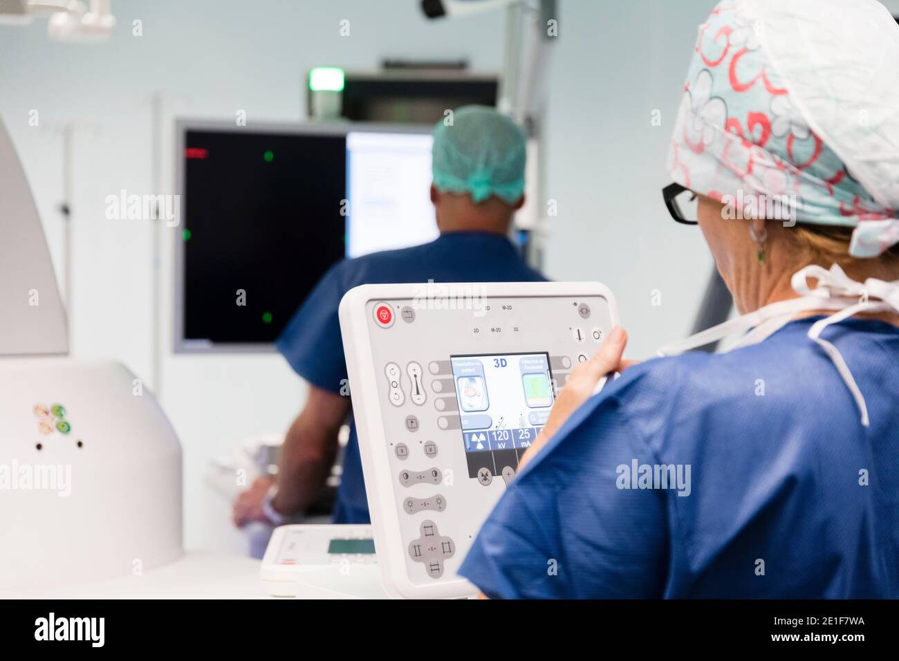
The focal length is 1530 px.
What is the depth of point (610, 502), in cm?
179.7
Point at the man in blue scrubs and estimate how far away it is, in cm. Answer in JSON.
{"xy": [449, 257], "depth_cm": 302.9}
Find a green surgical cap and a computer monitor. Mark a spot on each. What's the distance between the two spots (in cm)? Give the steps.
Green surgical cap: pixel (480, 155), depth: about 313.5 cm
Computer monitor: pixel (285, 218), depth: about 333.6 cm
Offset in the image plane: about 43.7 cm
Depth offset = 333.6 - 313.5 = 20.1 cm
Distance = sqrt(offset in the image plane^2 + depth offset^2) = sqrt(43.7^2 + 20.1^2) = 48.1 cm
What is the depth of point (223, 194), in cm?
330.2
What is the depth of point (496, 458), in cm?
204.6
